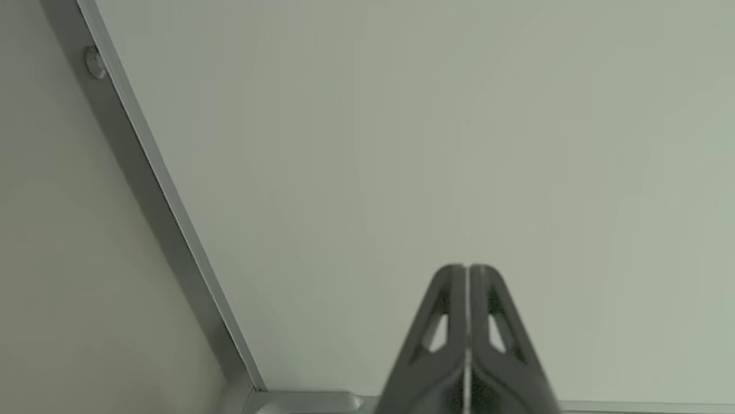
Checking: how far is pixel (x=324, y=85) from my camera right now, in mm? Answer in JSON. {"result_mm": 595}
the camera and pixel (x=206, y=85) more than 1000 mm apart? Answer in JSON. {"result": false}
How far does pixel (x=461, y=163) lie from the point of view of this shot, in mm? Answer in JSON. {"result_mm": 606}
